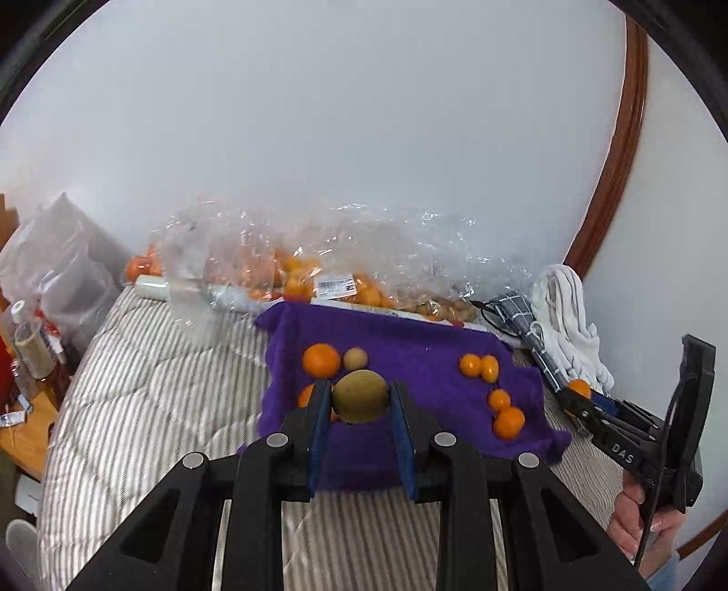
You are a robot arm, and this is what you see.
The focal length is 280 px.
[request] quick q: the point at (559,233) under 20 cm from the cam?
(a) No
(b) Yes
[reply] a
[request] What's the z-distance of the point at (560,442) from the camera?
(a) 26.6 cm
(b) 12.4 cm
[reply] a
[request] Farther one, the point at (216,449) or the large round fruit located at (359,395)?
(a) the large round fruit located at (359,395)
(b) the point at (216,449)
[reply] b
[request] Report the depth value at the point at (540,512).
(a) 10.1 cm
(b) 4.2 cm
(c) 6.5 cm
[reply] b
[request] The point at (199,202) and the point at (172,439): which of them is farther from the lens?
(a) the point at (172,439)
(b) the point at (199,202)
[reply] b
